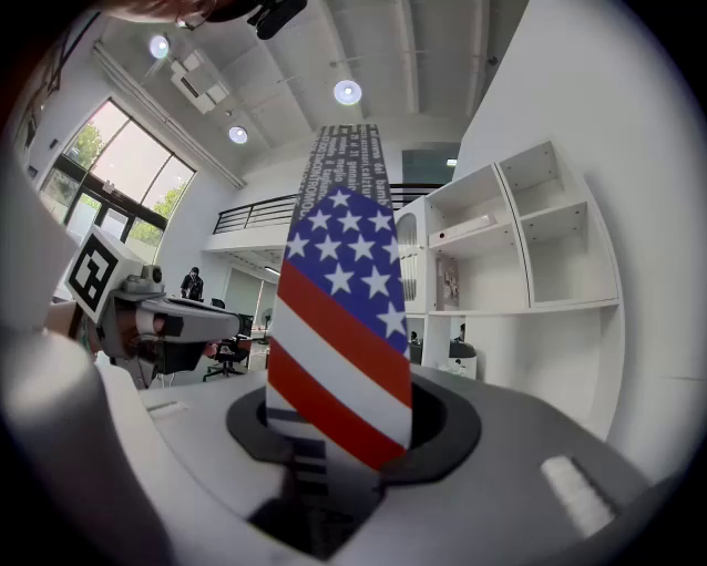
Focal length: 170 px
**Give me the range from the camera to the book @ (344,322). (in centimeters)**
~5.6cm.

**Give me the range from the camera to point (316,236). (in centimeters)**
~6.8cm.

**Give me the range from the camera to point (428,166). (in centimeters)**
~298.7cm.

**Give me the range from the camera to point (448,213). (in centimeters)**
~89.1cm.

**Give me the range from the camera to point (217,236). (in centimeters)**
~362.4cm.

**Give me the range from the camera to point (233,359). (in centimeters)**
~223.3cm.

